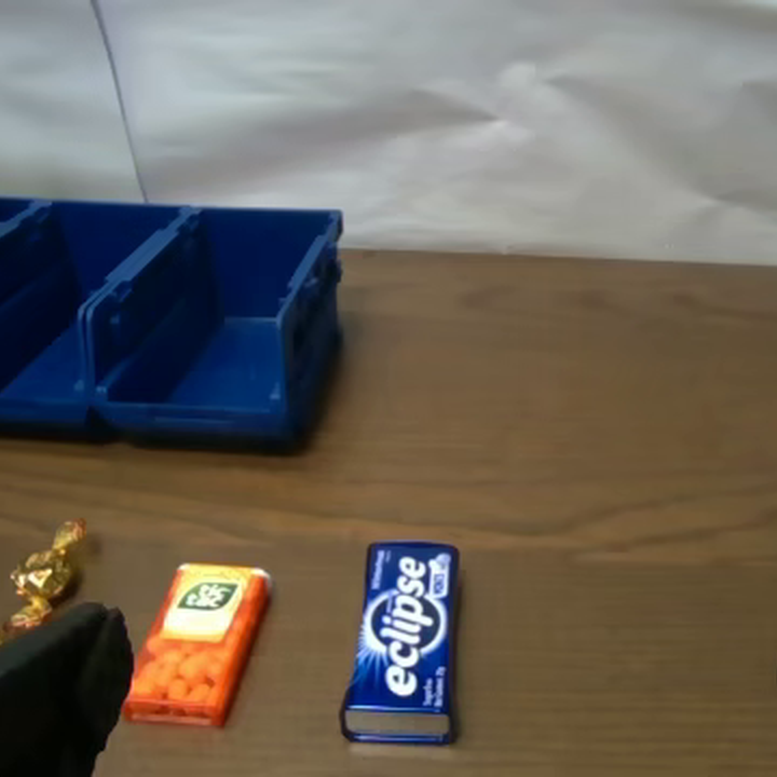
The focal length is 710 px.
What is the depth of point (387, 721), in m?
0.24
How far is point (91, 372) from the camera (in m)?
0.35
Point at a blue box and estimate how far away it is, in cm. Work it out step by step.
Pixel: (396, 709)
Edge pixels: (360, 642), (455, 643)
Size in the image = √((455 - 360)² + (643 - 642)²) = 95 px
Real size ≈ 3.5 cm
Distance = focal length · real size / size in the image = 710 · 3.5 / 95 = 26.2 cm
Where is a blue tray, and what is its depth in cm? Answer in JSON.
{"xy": [37, 314], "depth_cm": 44.6}
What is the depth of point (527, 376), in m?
0.45
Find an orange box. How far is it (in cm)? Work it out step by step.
Pixel: (191, 661)
Edge pixels: (170, 721), (225, 566)
Size in the image = √((225 - 170)² + (721 - 566)²) = 164 px
Real size ≈ 6.1 cm
Distance = focal length · real size / size in the image = 710 · 6.1 / 164 = 26.4 cm
